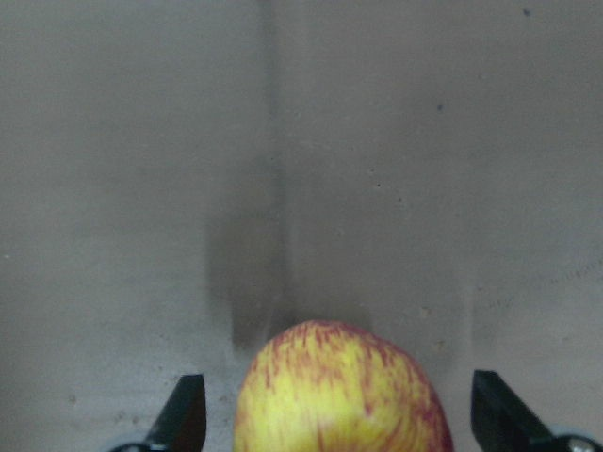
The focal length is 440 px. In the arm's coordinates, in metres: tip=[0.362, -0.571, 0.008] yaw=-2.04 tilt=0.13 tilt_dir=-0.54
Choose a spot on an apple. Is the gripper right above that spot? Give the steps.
Apple: at (327, 386)
Spot straight below the gripper: (334, 379)
Offset right in the picture ≈ -0.006 m
Offset up in the picture ≈ 0.016 m
Picture right, in the arm's axes = (cos(yaw), sin(yaw)) = (cos(-2.04), sin(-2.04)) = (-0.452, -0.892)
Picture up, in the arm's axes = (-sin(yaw), cos(yaw)) = (0.892, -0.452)
Move = offset right × picture right + offset up × picture up = -0.006 × (-0.452, -0.892) + 0.016 × (0.892, -0.452) = (0.017, -0.002) m
New position = tip + move = (0.362, -0.571) + (0.017, -0.002) = (0.379, -0.573) m
Distance to move = √(0.017² + (-0.002)²) = 0.017 m
Lined up (within 0.02 m)? 0.017 < 0.02, so yes
